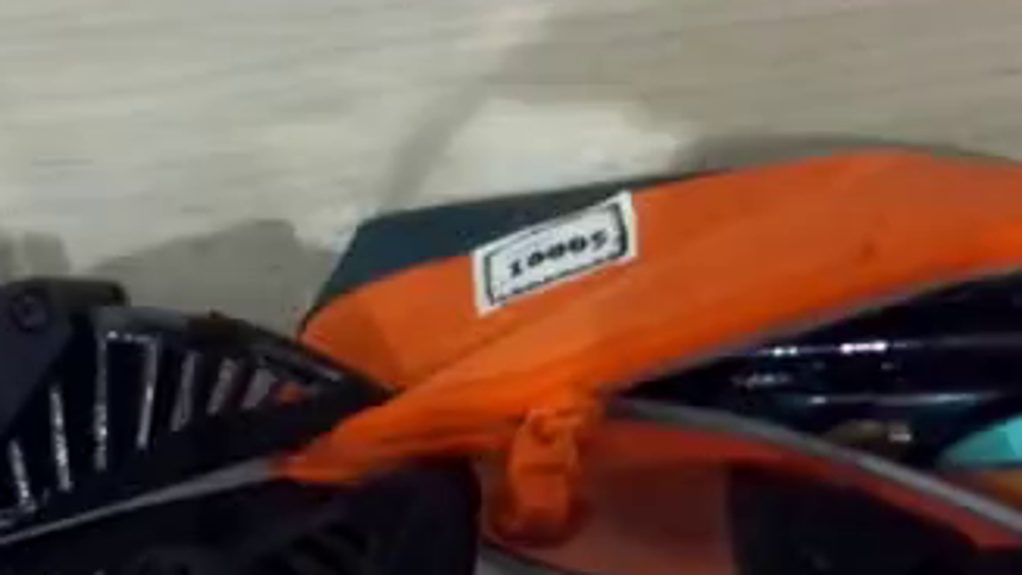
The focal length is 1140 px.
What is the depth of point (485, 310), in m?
0.239
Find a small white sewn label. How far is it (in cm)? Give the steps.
Location: (586, 242)
Endpoints: (472, 282), (634, 223)
Size in pixels = √((634 - 472)² + (282 - 223)²) = 172 px
Actual size ≈ 3.7 cm
Distance from the camera = focal length · actual size / size in pixels = 1140 · 3.7 / 172 = 24.5 cm
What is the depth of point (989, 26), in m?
0.265
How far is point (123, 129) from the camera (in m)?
0.285
